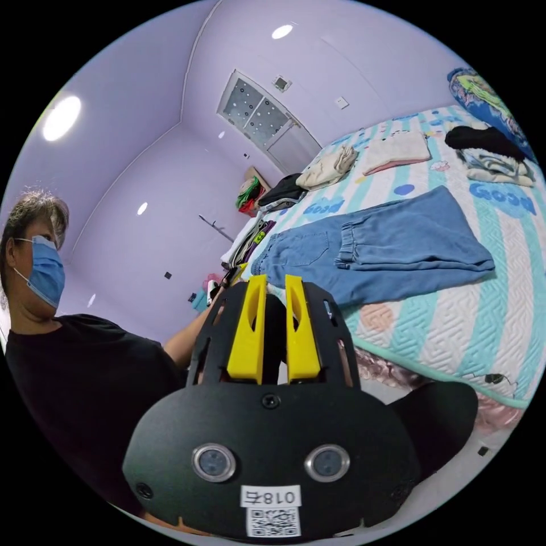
So how far away from us is the spot at pixel (218, 335) in this picture? Give it in cm. Just the number.
7.3

I need to know which of the spot at pixel (391, 304) and the spot at pixel (224, 160) is farther from the camera.
spot at pixel (224, 160)

Which one is closer up, the spot at pixel (393, 273) or the spot at pixel (236, 351)?
spot at pixel (236, 351)

So how far is the spot at pixel (225, 247) from the spot at pixel (236, 351)? Give it in cm. Just the number.
258.8

Distance of the spot at pixel (225, 247) from camera < 160 cm? Return a boolean.
false

Where along the depth axis is the spot at pixel (407, 246), counting from the camera? Give it in cm. Just the number.
23.2

